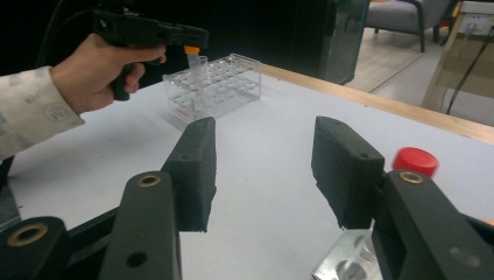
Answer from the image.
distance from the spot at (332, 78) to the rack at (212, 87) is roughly one hundred sixty-one centimetres
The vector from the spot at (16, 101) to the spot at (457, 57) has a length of one hundred sixty-three centimetres.
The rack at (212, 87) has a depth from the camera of forty-one centimetres.
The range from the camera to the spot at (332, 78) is one hundred eighty-two centimetres.
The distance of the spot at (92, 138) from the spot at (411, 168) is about forty-three centimetres.
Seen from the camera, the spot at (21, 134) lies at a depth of twenty-nine centimetres.
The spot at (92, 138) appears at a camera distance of forty centimetres.
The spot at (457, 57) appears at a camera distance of one hundred twenty-three centimetres.
